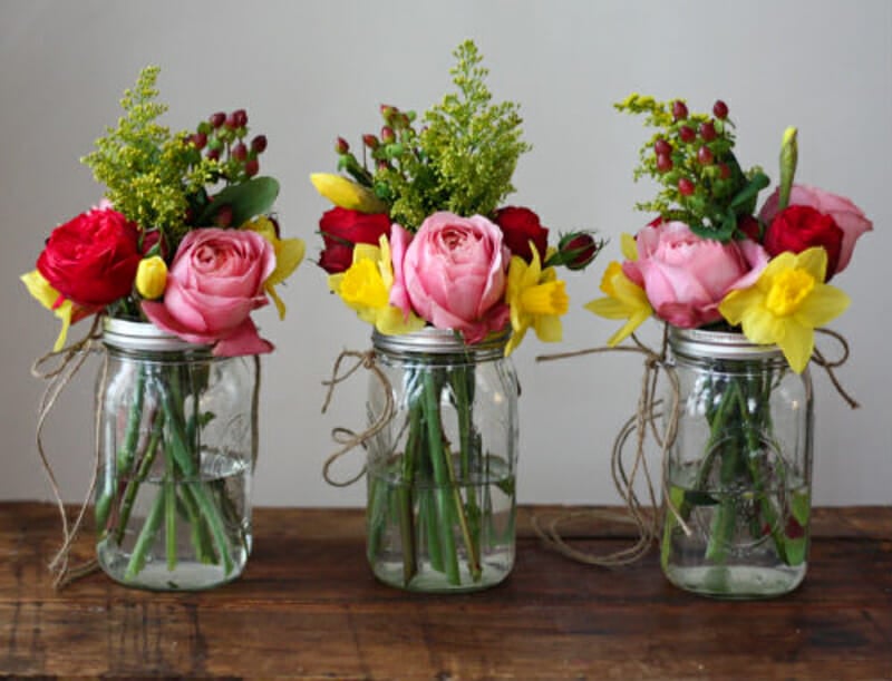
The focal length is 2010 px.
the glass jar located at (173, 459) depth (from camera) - 1290 mm
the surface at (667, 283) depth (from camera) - 1251 mm
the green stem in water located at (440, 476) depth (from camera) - 1290 mm
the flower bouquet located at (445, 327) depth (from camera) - 1235 mm
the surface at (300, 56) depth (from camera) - 1623 mm
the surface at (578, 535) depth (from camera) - 1424 mm
